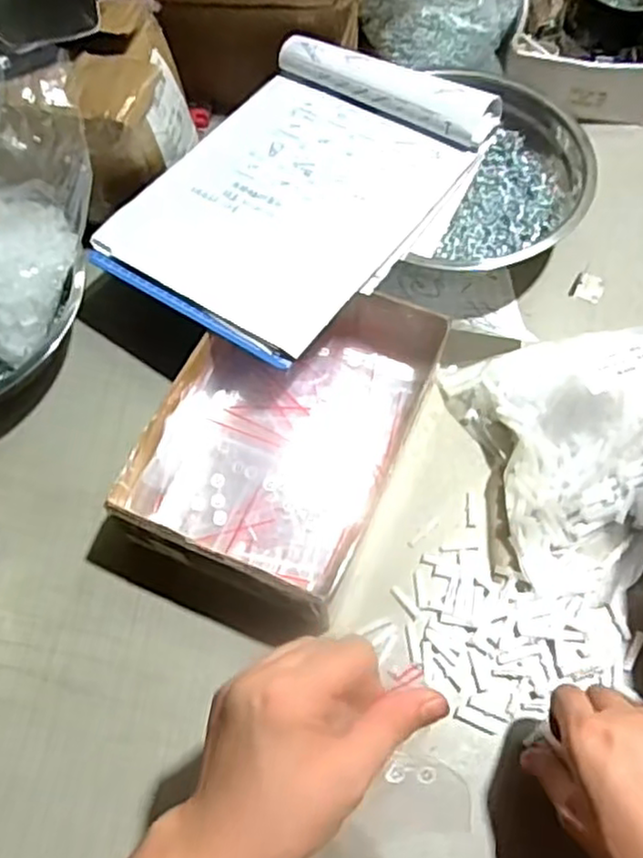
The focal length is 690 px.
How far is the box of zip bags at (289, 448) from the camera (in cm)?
54.0
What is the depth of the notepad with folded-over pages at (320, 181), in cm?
59.1
